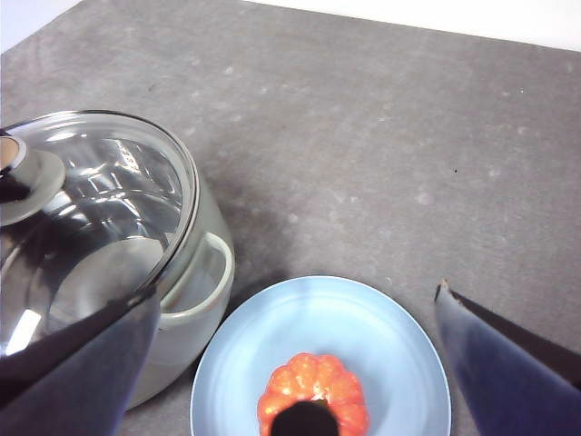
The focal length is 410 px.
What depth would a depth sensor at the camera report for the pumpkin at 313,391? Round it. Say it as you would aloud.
twenty-nine centimetres
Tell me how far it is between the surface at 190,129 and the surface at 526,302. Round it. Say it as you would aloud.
forty-four centimetres
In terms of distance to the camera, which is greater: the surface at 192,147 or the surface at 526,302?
the surface at 192,147
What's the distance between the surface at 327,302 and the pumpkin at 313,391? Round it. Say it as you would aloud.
ten centimetres
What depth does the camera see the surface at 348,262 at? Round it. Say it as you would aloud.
forty-one centimetres
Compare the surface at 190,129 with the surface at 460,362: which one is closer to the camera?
the surface at 460,362
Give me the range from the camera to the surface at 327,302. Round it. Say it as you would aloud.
thirty-eight centimetres
